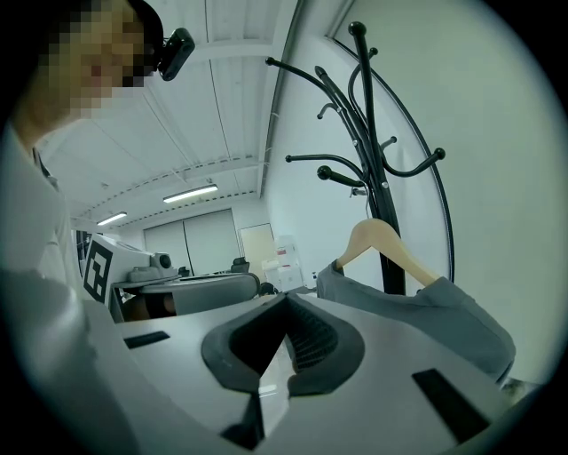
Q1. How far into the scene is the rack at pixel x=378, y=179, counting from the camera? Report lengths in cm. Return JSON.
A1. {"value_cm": 20.9}

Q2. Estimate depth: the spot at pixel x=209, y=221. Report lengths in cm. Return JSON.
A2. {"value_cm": 360.6}

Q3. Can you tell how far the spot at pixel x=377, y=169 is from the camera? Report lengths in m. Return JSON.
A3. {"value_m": 0.207}

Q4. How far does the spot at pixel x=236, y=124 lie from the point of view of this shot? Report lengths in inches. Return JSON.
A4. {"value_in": 61.1}

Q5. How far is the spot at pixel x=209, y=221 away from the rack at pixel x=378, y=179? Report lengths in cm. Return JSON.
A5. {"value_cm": 414.2}

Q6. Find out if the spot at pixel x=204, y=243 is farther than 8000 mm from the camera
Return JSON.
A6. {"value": false}

